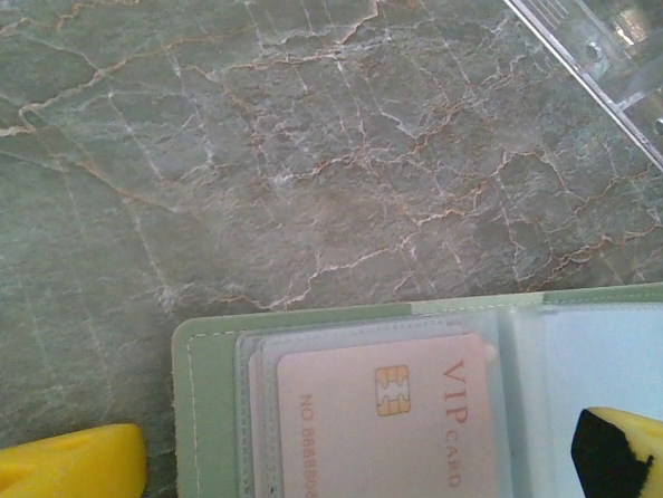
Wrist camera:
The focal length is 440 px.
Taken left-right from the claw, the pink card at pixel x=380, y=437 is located 0.5 centimeters right.
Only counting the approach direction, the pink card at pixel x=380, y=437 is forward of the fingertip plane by 0.7 centimeters.
